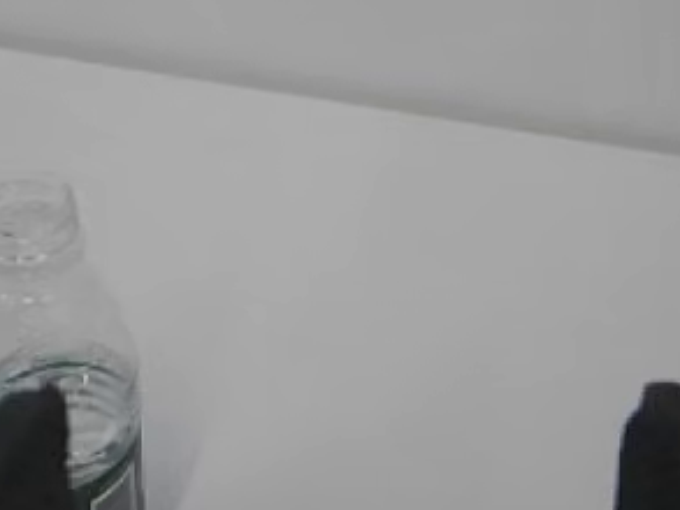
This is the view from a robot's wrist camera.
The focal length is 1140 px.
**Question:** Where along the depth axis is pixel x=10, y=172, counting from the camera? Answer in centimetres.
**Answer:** 63.5 cm

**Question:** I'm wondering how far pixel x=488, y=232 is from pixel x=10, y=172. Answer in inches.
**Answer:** 10.5 in

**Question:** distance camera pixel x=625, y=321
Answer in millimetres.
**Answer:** 562 mm

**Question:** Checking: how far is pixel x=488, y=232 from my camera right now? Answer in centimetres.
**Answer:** 61.3 cm

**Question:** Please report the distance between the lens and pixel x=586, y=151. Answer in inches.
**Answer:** 26.8 in

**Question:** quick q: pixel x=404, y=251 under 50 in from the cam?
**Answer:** yes

